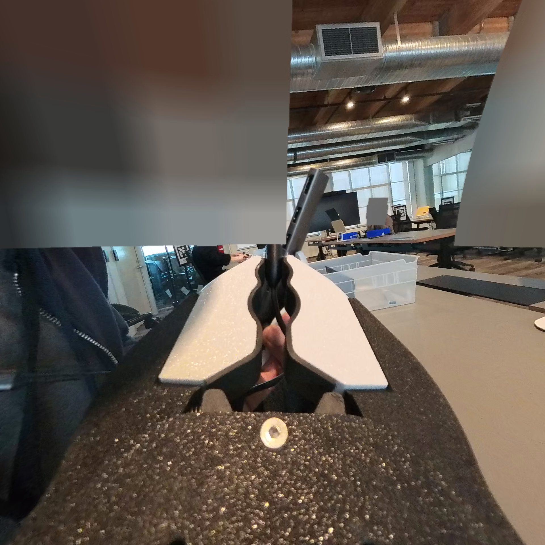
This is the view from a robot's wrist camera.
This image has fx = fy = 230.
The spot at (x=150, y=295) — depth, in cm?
409.8
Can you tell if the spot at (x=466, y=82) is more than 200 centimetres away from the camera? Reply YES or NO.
YES
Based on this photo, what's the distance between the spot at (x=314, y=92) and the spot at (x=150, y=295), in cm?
452.1
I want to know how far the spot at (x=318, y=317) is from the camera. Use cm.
8.6
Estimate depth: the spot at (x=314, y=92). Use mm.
3878
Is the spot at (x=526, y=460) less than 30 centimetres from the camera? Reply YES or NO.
YES
